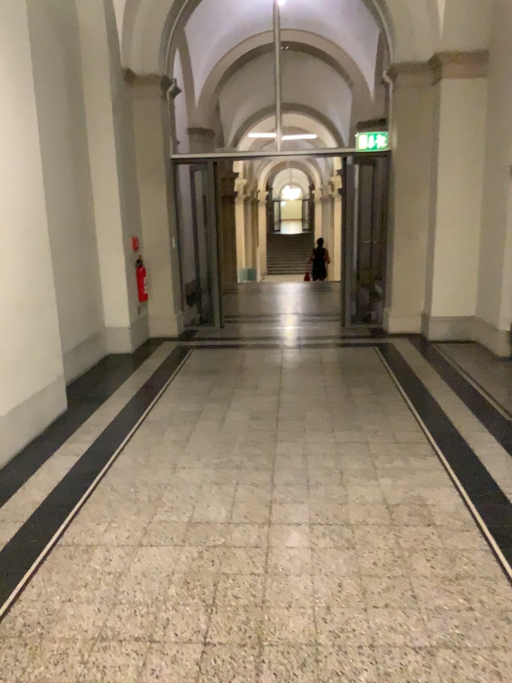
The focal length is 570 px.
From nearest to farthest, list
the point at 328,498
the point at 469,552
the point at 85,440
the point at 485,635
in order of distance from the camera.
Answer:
the point at 485,635, the point at 469,552, the point at 328,498, the point at 85,440

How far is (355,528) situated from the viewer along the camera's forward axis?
9.04 ft

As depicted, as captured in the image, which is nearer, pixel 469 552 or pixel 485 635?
pixel 485 635

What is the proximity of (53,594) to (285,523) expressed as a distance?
1093 mm

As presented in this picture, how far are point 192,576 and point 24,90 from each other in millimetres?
3175

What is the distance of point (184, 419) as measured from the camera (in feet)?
13.9

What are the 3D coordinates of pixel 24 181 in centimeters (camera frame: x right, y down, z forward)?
(-152, -100, 378)

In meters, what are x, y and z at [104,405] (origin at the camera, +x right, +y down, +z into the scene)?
(-1.20, 0.57, 4.57)

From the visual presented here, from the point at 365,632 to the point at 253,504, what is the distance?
102 cm

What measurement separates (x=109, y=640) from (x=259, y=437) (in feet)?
6.29

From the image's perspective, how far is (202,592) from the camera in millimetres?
2324

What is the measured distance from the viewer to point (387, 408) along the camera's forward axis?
432 cm

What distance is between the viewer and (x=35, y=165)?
152 inches

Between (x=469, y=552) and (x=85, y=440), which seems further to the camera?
(x=85, y=440)

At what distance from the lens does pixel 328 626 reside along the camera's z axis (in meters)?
2.12

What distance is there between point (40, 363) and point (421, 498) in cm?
267

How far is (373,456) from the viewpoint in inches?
139

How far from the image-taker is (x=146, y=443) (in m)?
3.82

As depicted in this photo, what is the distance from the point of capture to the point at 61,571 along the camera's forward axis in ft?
8.16

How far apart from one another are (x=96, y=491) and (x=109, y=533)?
1.53 ft

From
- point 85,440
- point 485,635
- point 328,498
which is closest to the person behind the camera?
point 485,635

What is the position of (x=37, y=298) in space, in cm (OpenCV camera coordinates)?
(-150, -24, 397)
